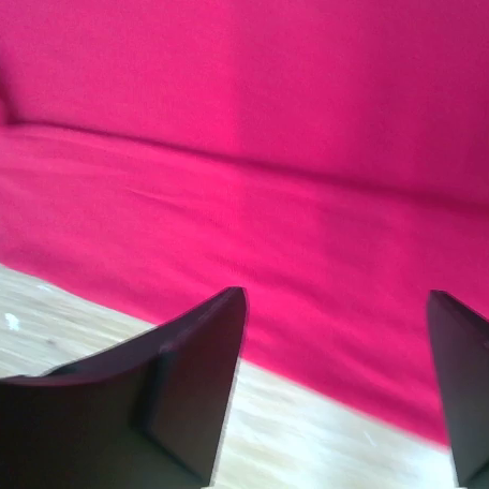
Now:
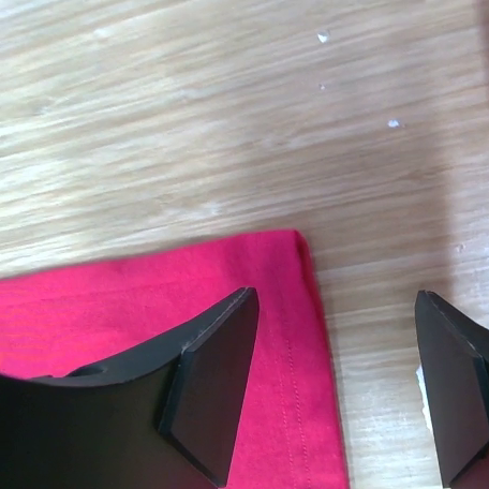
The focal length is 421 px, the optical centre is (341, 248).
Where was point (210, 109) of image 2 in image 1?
out of view
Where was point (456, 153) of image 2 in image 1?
out of view
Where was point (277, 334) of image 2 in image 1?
out of view
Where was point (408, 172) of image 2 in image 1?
out of view
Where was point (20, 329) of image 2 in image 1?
out of view
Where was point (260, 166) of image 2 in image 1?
out of view
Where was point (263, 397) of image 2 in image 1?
out of view
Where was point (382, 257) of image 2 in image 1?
out of view
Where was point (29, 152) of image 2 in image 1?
out of view
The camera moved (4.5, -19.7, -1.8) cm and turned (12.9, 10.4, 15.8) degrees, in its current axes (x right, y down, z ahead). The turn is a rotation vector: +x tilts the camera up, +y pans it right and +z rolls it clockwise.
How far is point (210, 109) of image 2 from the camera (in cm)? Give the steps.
Match in image 1: out of view, so can't triangulate
Depth by eye ≈ 15.2 cm
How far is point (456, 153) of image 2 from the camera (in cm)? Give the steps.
Match in image 1: out of view, so can't triangulate
Depth by eye ≈ 14.3 cm
